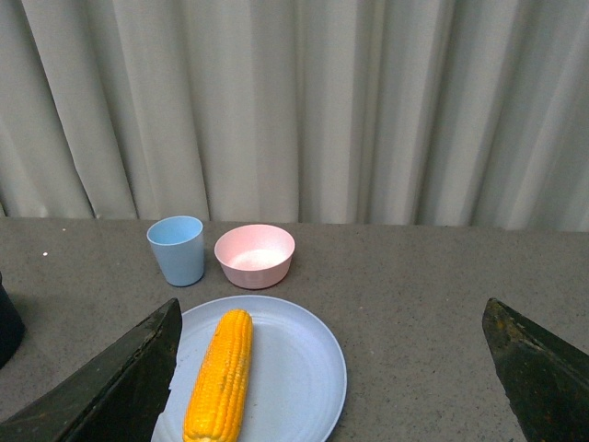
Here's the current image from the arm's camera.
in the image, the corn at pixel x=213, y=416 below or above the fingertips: Below.
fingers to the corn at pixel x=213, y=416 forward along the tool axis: 4.4 in.
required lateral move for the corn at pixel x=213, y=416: Left.
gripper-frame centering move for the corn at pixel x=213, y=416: Left 3.1 in; down 9.0 in.
